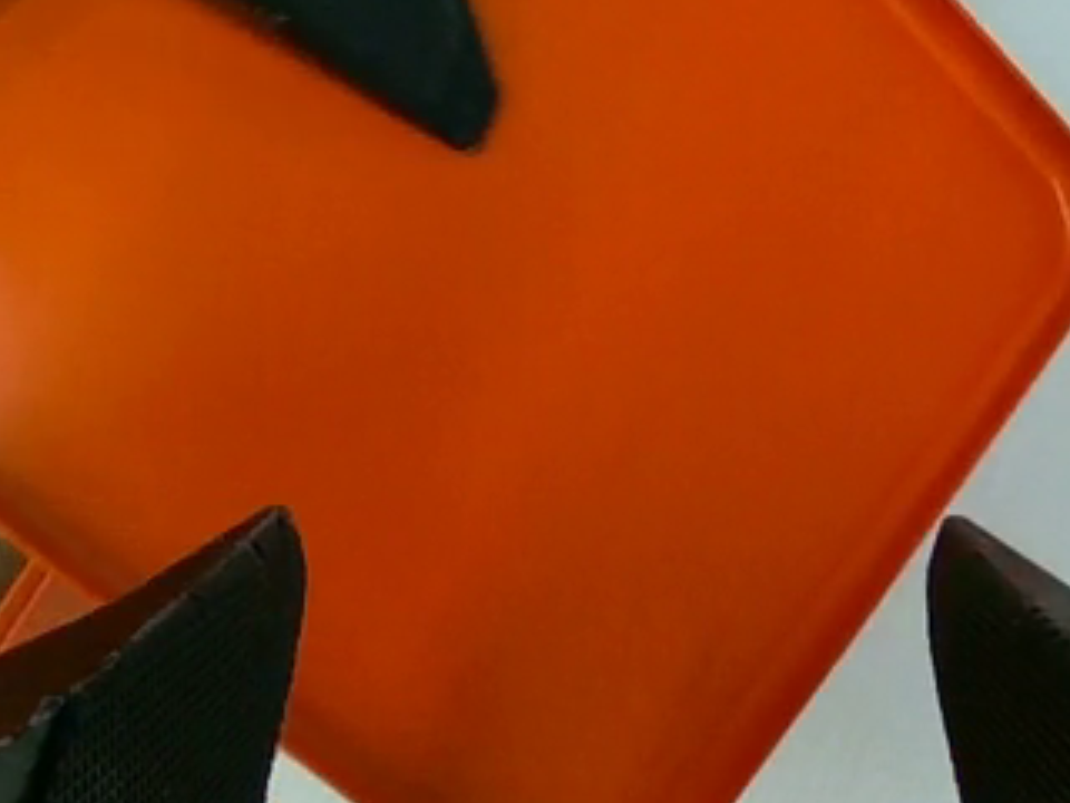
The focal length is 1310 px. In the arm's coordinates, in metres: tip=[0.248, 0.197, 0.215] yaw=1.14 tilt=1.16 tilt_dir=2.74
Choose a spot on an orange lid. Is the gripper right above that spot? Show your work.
Orange lid: at (610, 396)
Going straight down, the gripper lands at: (649, 640)
Gap right in the picture: about -0.007 m
Gap up in the picture: about 0.043 m
Picture right, in the arm's axes = (cos(yaw), sin(yaw)) = (cos(1.14), sin(1.14)) = (0.418, 0.909)
Picture up, in the arm's axes = (-sin(yaw), cos(yaw)) = (-0.909, 0.418)
Move = gap right * picture right + gap up * picture up = -0.007 * (0.418, 0.909) + 0.043 * (-0.909, 0.418) = (-0.042, 0.012) m
Goal = tip + move = (0.248, 0.197) + (-0.042, 0.012) = (0.206, 0.209) m
Distance to move = sqrt((-0.042)^2 + 0.012^2) = 0.044 m
Lined up (within 0.02 m)? 0.044 >= 0.02, so no
